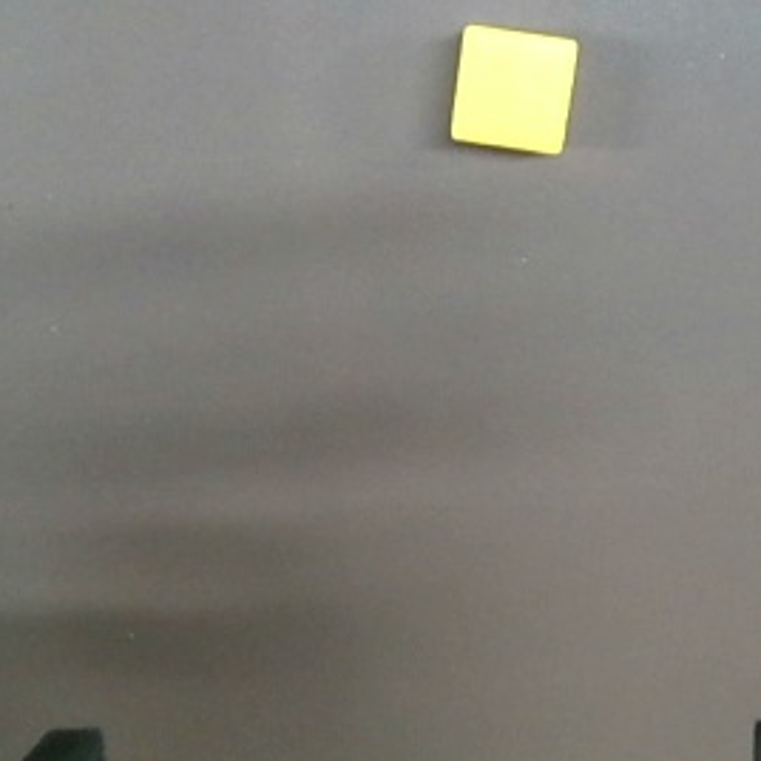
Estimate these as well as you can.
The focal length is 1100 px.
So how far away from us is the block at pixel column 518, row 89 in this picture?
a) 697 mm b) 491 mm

b)

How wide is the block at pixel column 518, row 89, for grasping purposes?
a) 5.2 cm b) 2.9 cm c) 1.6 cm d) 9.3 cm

a)

